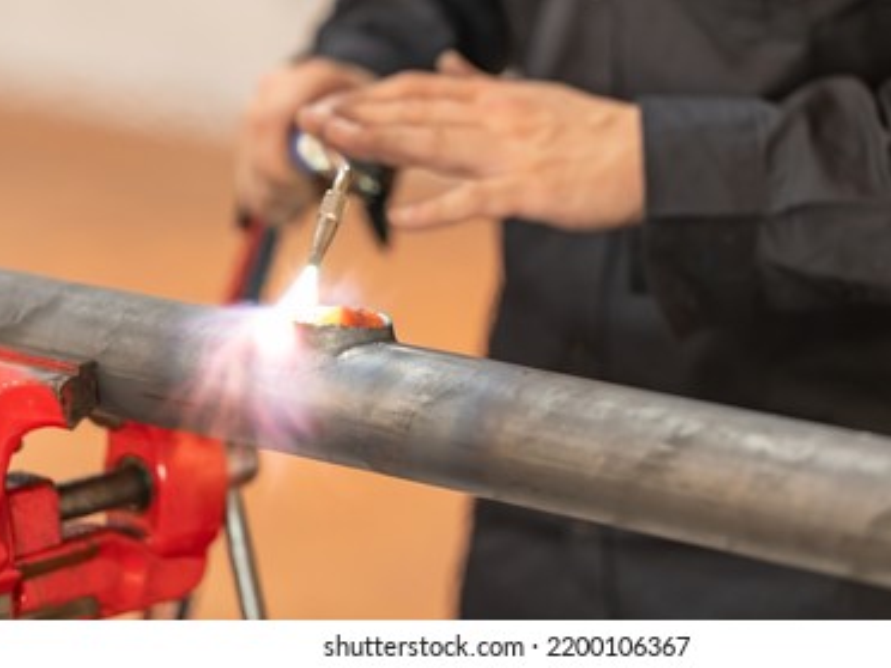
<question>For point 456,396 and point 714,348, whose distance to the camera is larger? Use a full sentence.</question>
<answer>Between point 456,396 and point 714,348, the object deeper in the scene is point 714,348.</answer>
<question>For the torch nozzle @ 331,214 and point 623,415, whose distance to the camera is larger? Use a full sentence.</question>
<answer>Between the torch nozzle @ 331,214 and point 623,415, the object deeper in the scene is the torch nozzle @ 331,214.</answer>
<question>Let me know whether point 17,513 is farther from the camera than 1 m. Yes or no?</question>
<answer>yes</answer>
